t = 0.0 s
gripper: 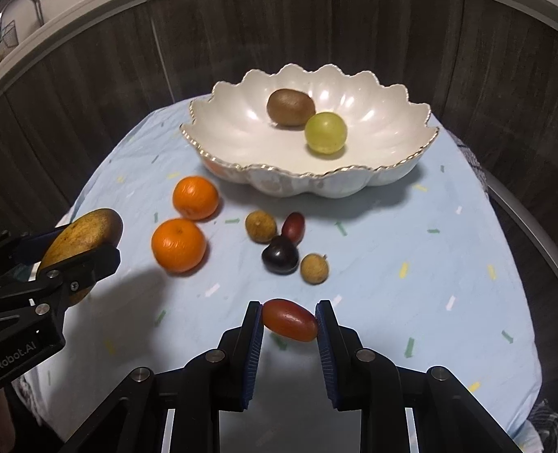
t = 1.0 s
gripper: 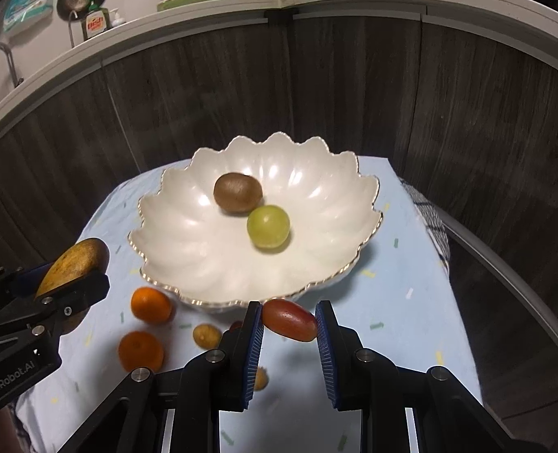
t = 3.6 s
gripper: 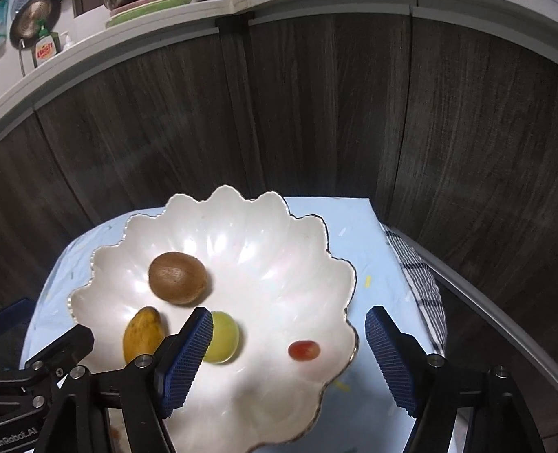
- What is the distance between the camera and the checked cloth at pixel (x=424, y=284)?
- Roughly 23.7 cm.
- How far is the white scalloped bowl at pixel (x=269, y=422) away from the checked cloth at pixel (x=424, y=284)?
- Approximately 20.9 cm.
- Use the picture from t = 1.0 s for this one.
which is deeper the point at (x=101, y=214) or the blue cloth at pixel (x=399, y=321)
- It's the point at (x=101, y=214).
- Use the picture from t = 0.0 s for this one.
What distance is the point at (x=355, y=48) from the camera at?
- The depth is 48.6 cm.
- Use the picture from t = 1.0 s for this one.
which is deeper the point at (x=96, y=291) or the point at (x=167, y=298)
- I think the point at (x=167, y=298).
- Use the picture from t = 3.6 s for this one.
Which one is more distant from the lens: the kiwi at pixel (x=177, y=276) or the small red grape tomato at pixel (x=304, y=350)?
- The kiwi is deeper.
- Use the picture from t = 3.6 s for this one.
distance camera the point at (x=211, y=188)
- Approximately 59.9 cm.
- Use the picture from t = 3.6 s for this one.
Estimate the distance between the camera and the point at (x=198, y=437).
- Around 13.5 cm.
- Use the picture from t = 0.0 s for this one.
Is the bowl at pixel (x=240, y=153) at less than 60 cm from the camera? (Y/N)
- Y.
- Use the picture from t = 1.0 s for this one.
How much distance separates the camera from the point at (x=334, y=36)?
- Looks like 38.7 cm.
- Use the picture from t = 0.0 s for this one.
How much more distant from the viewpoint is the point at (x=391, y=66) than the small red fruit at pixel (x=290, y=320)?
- 32.0 cm behind.
